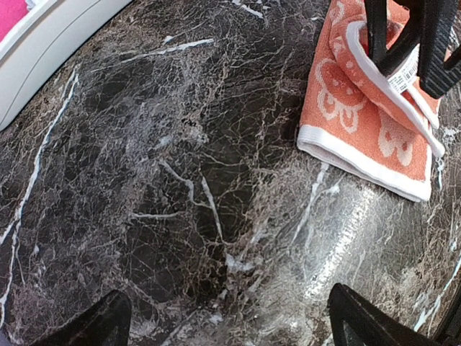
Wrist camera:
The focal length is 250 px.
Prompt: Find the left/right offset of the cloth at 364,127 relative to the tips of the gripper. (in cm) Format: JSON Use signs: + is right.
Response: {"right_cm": 10}

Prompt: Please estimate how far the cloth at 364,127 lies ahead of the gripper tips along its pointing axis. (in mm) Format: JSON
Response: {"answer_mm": 98}

